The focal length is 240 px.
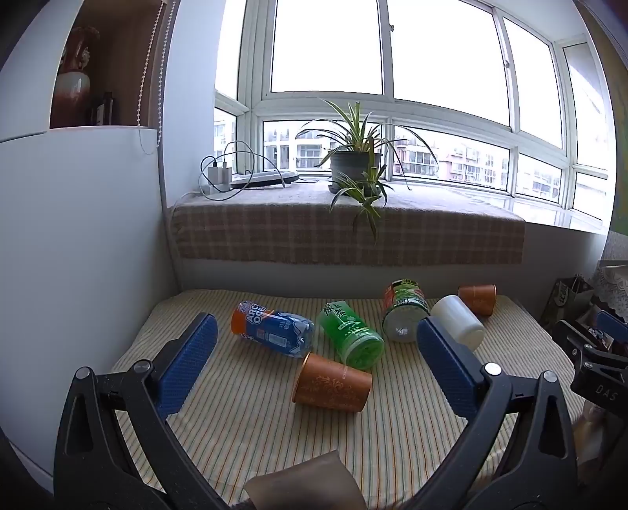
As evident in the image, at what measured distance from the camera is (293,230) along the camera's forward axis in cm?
50.8

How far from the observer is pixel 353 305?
1.598 feet

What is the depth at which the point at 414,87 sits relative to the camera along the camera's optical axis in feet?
3.370

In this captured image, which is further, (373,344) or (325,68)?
(325,68)

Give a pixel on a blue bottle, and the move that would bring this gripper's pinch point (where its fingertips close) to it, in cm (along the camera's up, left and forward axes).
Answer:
[272, 327], offset (-8.0, 6.1, 20.6)

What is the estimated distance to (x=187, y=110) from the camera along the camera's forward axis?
523mm

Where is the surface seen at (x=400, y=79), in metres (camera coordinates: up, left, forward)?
(0.915, -0.462, 1.015)

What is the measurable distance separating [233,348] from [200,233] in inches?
11.37

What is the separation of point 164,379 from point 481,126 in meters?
1.621

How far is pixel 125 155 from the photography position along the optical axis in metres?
0.346

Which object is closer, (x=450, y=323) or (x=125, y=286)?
(x=450, y=323)

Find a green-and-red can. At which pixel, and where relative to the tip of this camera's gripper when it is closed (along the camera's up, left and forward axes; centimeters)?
(404, 309), offset (-6.1, -14.0, 22.3)

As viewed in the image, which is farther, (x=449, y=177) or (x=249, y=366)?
(x=449, y=177)

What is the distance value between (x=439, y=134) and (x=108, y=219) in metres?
1.467

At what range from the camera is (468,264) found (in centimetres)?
51.9

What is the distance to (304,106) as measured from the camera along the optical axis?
3.483 ft

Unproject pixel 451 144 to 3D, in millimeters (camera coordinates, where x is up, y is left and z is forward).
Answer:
(603, -790, 1137)

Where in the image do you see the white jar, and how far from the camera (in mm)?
(457, 321), 326 mm

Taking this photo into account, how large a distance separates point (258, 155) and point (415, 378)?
1.185 meters

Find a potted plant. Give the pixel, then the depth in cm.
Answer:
(355, 164), 57.4 cm

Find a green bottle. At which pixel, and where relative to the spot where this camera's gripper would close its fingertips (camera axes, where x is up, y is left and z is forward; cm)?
(351, 334), offset (-8.3, -5.1, 18.8)

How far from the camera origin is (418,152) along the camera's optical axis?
116.9cm
